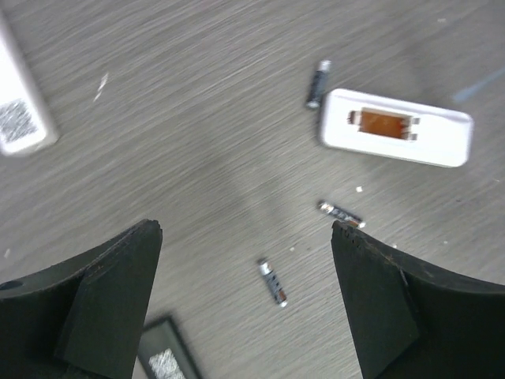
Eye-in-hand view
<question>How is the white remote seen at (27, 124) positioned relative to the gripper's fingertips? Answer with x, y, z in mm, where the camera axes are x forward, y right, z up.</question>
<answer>[86, -170, 70]</answer>
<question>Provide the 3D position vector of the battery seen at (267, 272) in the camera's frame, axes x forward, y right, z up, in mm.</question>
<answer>[265, 12, -69]</answer>
